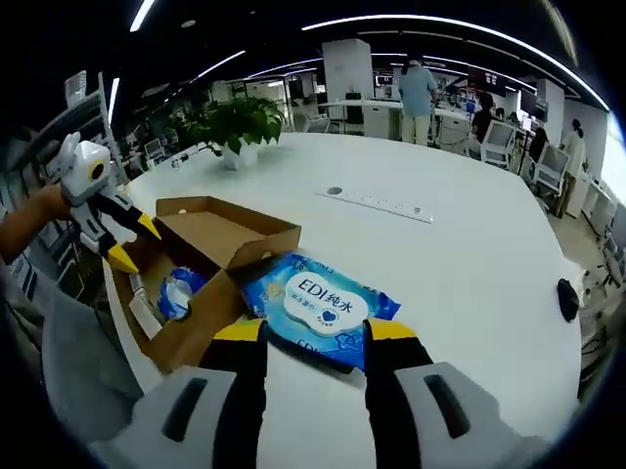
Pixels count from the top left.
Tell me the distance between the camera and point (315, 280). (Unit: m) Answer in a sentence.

Point (315, 280) appears at a camera distance of 0.27 meters.

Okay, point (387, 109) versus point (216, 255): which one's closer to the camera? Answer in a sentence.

Measured from the camera, the closer of point (387, 109) and point (216, 255) is point (216, 255).

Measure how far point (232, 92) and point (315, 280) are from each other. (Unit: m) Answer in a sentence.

The 3D distance between point (232, 92) and point (315, 280) comes to 7.02 meters.

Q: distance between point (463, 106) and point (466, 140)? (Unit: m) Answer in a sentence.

Point (466, 140) lies at a distance from point (463, 106) of about 3.08 meters.

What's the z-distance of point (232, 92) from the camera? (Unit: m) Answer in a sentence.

The picture puts point (232, 92) at a depth of 5.05 meters.

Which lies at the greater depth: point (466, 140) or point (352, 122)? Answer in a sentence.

In this photo, of point (466, 140) and point (352, 122), the more distant one is point (352, 122).

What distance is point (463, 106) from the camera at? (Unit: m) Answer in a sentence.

Along the camera's viewing axis, point (463, 106) is 3.41 meters out.

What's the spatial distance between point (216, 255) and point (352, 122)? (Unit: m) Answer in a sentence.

The estimated distance from point (352, 122) to point (216, 255) is 4.95 meters.

